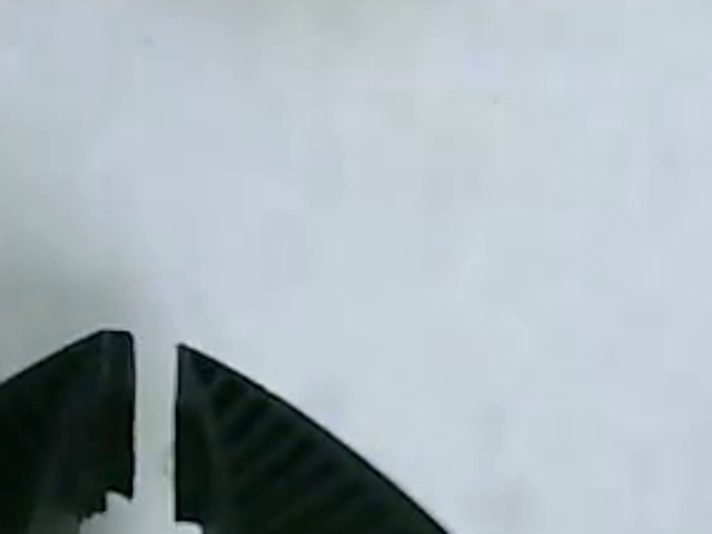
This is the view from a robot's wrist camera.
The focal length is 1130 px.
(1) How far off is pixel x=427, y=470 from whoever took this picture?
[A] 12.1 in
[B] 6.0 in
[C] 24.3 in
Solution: [B] 6.0 in
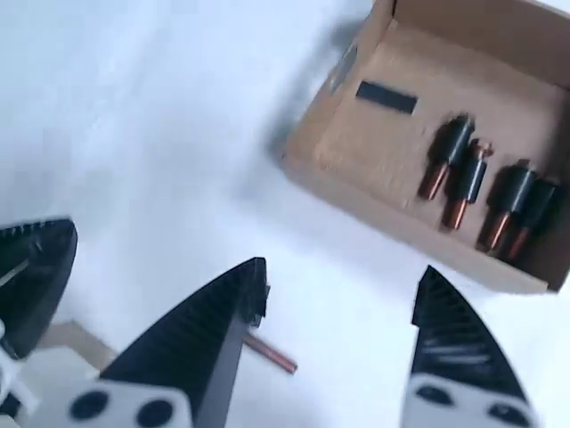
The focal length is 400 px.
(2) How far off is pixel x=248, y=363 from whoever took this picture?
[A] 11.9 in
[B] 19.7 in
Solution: [A] 11.9 in
